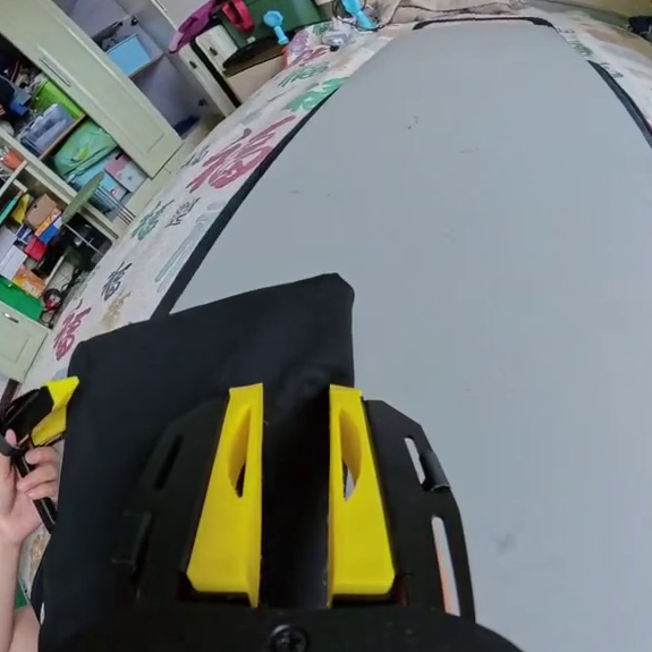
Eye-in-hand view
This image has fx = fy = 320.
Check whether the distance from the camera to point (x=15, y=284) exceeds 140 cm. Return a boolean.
true
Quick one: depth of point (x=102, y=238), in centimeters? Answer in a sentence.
The distance between the lens and point (x=102, y=238) is 217.1 cm.
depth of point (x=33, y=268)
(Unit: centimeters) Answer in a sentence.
Point (x=33, y=268) appears at a camera distance of 205.6 cm.
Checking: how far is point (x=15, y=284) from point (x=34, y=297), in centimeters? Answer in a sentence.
The 3D distance between point (x=15, y=284) and point (x=34, y=297) comes to 21.8 cm.
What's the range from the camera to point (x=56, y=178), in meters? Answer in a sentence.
In camera coordinates, point (x=56, y=178) has a depth of 1.792 m.
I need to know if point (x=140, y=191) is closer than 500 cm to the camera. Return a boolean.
true
